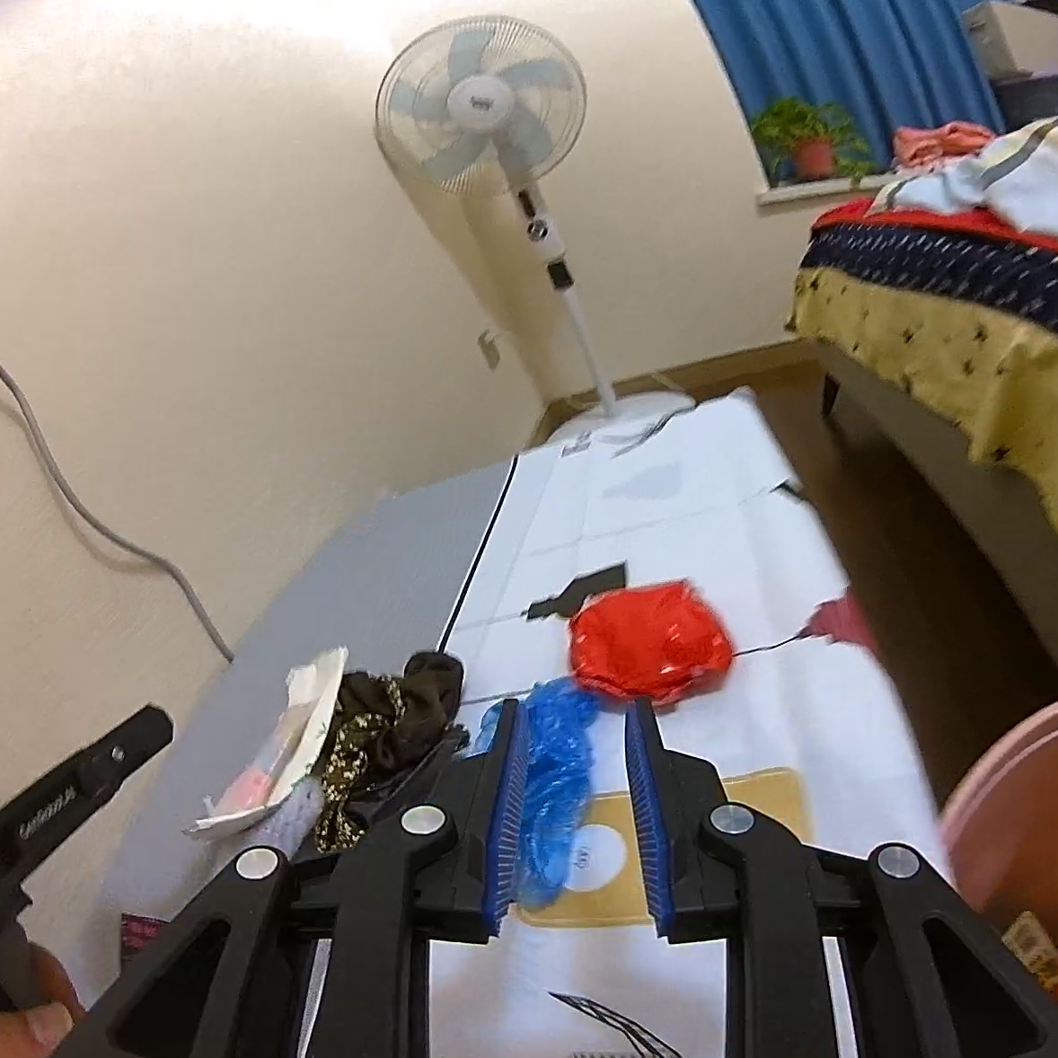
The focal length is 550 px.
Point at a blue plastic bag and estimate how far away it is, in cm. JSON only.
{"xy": [557, 776], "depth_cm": 21.2}
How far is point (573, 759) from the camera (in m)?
0.21
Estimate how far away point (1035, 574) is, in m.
0.36
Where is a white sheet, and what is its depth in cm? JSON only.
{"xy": [665, 533], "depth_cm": 35.4}
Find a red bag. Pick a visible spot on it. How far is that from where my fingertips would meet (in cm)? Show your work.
Where the fingertips would meet: at (578, 736), depth ≈ 12.9 cm
Red bag: at (651, 650), depth ≈ 24.1 cm
Ahead = object depth - fingertip depth = 24.1 - 12.9 = 11.2 cm
Right of the fingertips ≈ 3.3 cm
Down from the fingertips ≈ -0.7 cm
Total distance = sqrt(ahead^2 + right^2 + down^2) = sqrt(11.2^2 + 3.3^2 + (-0.7)^2) = 11.7 cm
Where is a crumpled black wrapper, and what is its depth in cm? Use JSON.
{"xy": [386, 740], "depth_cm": 25.5}
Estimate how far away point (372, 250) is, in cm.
77.5
